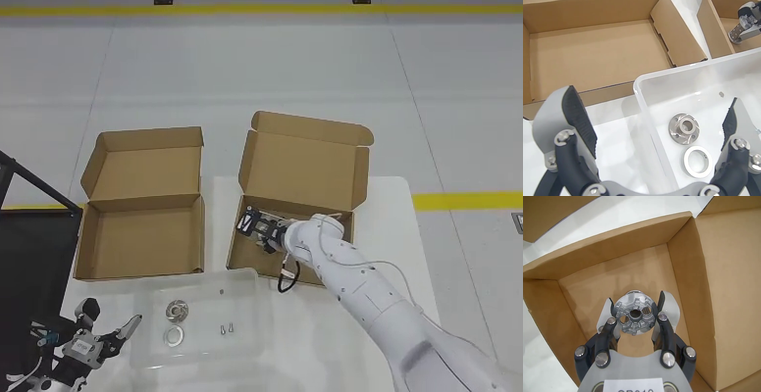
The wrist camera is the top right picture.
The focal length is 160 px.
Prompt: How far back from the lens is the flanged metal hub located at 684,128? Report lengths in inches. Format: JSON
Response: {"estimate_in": 11.7}

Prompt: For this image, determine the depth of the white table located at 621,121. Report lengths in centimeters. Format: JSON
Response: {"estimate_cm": 29.9}

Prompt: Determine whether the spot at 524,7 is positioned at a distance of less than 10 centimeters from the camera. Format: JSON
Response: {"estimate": false}

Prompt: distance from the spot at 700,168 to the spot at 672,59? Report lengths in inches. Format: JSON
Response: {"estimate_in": 8.8}

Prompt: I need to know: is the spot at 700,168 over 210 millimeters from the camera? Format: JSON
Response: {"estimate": true}

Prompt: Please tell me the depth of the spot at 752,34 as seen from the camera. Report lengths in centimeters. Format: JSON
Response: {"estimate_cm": 36.8}

